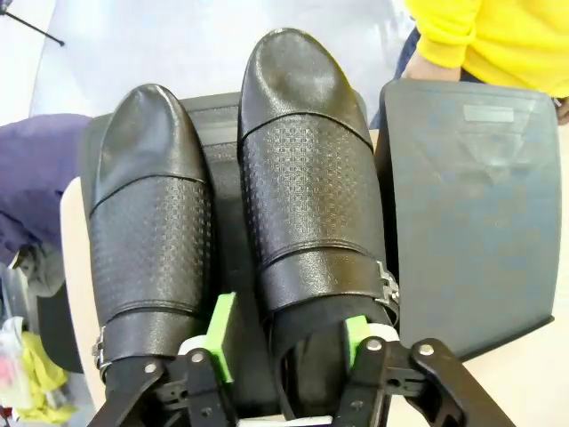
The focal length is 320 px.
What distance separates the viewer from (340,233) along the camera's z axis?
0.480 ft

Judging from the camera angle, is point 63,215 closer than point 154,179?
No

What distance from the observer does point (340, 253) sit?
0.141 m

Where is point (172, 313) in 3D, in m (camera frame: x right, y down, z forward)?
(-0.055, 0.046, 0.146)

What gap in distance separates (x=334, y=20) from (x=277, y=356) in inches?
56.88

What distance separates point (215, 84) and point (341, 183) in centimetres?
124.5

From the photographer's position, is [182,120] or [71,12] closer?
[182,120]

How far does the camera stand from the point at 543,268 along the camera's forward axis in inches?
10.26

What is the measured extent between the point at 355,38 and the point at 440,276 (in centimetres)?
127.8

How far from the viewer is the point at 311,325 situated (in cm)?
12.8

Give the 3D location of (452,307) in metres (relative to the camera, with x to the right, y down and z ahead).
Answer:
(0.144, 0.077, 0.249)

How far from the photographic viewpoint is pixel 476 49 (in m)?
0.391

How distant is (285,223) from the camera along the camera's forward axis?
14.8cm

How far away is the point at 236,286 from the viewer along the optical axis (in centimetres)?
22.0

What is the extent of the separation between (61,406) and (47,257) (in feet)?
2.543

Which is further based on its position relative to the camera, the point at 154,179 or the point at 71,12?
the point at 71,12

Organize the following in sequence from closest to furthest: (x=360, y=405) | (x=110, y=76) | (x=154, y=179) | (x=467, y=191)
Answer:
(x=360, y=405) → (x=154, y=179) → (x=467, y=191) → (x=110, y=76)

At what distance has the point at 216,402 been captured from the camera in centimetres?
8.6

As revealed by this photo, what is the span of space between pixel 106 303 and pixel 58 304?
823mm

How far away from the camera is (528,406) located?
31.3 cm

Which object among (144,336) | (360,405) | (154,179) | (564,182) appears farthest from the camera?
(564,182)

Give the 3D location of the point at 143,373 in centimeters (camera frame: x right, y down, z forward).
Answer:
(-5.2, 5.6, 10.1)

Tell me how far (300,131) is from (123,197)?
10.7cm
